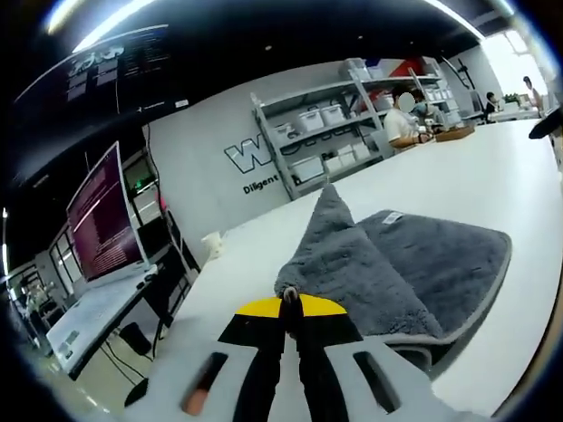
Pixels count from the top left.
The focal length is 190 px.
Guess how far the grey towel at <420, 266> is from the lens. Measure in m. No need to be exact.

About 0.2 m.

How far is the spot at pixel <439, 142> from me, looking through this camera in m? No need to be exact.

About 1.0 m.

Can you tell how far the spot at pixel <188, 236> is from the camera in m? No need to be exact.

About 2.6 m.

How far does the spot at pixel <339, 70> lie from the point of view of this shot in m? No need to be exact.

About 2.5 m.

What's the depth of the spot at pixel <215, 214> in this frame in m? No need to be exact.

About 2.7 m.

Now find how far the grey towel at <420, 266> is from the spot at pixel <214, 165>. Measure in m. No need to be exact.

About 2.8 m.

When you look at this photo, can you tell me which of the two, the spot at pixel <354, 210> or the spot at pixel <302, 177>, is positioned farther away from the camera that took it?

The spot at pixel <302, 177>.

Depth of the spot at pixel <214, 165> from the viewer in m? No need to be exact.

About 2.6 m.

